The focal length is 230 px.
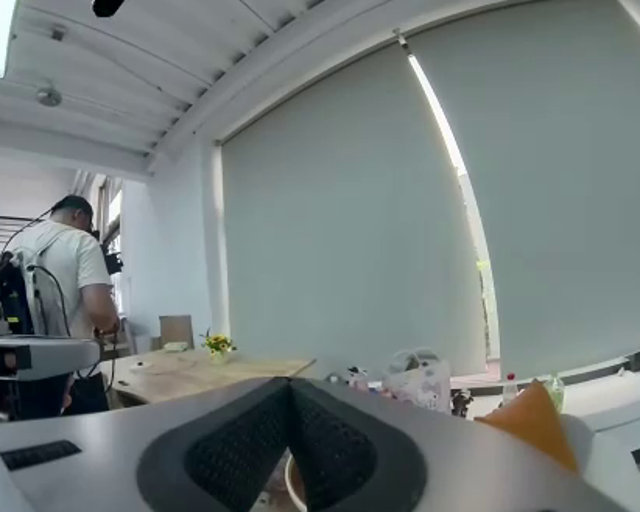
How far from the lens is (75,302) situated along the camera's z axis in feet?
1.867

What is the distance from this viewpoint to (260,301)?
169.5 centimetres

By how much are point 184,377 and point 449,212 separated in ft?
5.093

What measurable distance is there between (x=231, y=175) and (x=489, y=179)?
73.52 inches

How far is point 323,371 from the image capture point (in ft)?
4.709

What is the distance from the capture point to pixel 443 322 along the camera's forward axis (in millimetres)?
1139

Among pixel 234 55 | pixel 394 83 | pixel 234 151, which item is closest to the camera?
pixel 394 83

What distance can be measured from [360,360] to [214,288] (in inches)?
47.76

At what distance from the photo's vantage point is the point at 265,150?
1.735 m

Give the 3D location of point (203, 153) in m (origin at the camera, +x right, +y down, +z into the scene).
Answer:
(-1.034, -0.944, 1.882)

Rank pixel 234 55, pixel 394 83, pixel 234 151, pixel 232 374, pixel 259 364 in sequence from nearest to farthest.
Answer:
pixel 232 374 → pixel 259 364 → pixel 394 83 → pixel 234 55 → pixel 234 151

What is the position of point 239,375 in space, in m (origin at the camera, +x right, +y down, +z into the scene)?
(-0.361, 0.550, 0.960)

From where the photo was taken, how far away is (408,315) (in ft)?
4.006

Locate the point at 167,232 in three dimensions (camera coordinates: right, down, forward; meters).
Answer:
(-1.542, -0.250, 2.099)

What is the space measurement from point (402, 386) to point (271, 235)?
4.120ft

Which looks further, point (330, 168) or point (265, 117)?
point (265, 117)

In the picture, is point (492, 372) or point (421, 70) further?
point (421, 70)

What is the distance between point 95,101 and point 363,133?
7.591ft

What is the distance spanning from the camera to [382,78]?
1.306m

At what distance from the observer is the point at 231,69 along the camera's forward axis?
5.150ft

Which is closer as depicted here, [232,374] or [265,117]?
[232,374]

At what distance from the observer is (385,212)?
130.2 centimetres

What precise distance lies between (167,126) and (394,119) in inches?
87.58
